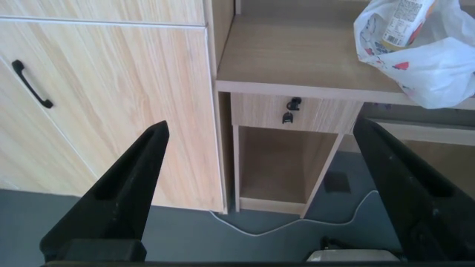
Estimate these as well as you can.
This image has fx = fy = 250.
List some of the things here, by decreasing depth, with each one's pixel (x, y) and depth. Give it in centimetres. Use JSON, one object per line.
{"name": "wooden cabinet", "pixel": [35, 156], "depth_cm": 80.3}
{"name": "wooden cabinet", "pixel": [106, 84], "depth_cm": 54.1}
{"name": "white can", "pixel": [407, 21], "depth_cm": 53.6}
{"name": "wooden desk", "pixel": [297, 85], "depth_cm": 50.2}
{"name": "white plastic bag", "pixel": [437, 70], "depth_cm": 42.4}

